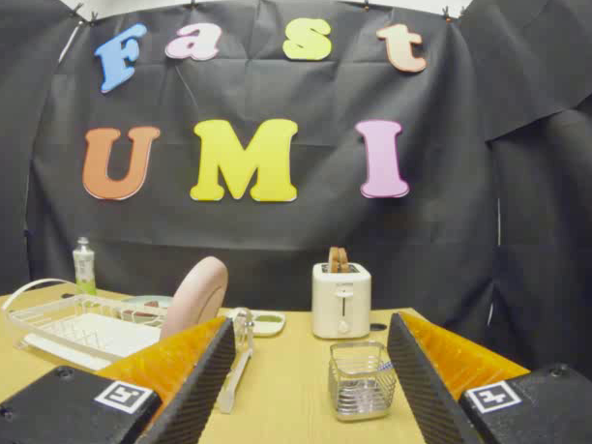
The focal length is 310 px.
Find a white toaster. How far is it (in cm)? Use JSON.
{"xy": [342, 301], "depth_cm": 58.4}
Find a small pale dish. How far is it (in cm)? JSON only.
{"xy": [268, 321], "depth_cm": 66.5}
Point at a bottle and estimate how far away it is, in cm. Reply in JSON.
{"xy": [84, 266], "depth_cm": 61.0}
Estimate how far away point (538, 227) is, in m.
0.739
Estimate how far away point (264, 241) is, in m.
0.923
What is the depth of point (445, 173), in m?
1.004
